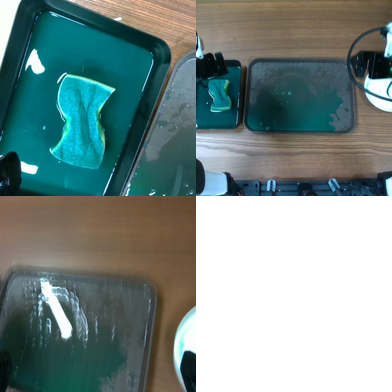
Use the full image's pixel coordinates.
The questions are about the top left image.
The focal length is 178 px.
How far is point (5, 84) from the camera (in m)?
0.227
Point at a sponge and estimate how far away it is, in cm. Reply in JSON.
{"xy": [80, 128], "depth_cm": 22.8}
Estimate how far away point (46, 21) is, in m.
0.235
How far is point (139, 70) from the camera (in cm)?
25.6
